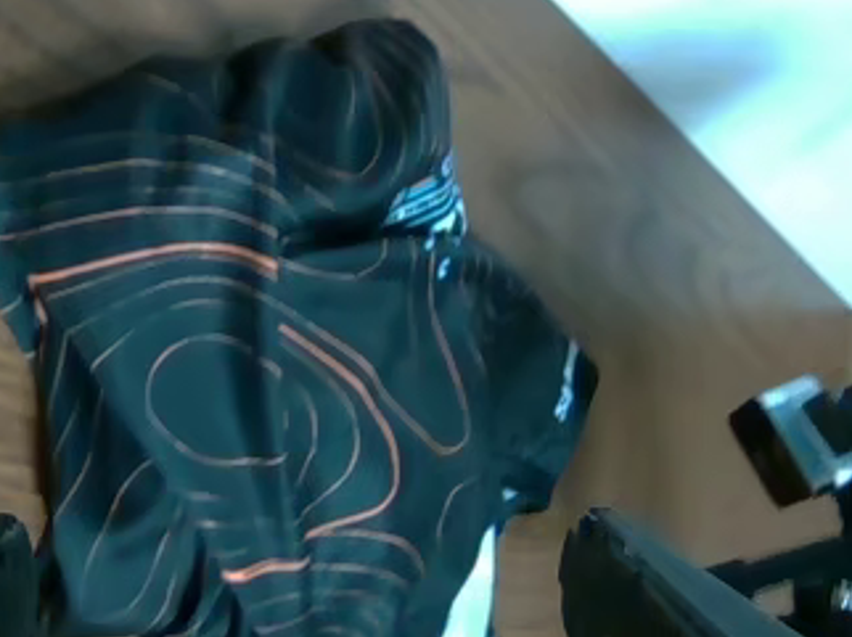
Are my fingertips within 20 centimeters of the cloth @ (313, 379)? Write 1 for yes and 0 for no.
1
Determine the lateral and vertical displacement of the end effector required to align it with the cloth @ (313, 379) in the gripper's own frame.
right: 0.4 centimeters and down: 7.3 centimeters
